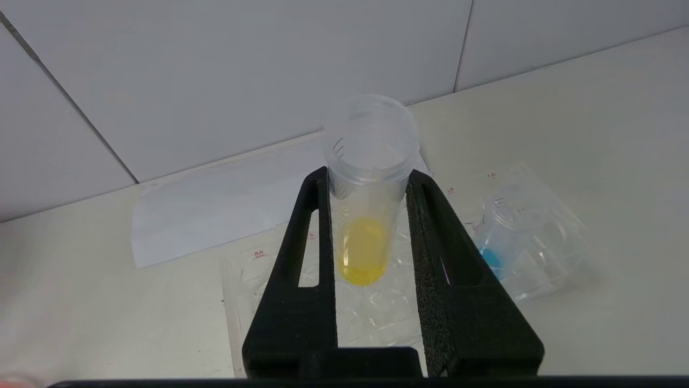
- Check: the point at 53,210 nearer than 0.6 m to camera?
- Yes.
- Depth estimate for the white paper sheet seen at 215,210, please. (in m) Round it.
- 0.35 m.
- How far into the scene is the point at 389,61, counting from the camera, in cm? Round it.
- 38 cm.
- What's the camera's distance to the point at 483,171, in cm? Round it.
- 36 cm.
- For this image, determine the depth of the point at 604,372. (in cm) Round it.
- 24 cm.
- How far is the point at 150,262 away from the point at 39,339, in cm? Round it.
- 10 cm.
